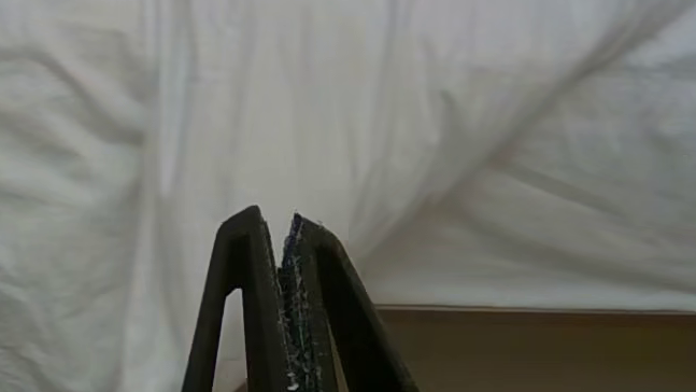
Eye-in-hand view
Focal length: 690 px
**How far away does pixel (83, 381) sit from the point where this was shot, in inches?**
19.5in

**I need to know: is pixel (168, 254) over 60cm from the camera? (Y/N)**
N

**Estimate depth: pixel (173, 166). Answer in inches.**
17.6in

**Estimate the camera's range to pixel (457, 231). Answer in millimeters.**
578mm

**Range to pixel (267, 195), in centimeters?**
44.1cm

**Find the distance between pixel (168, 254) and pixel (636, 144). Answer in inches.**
13.6in

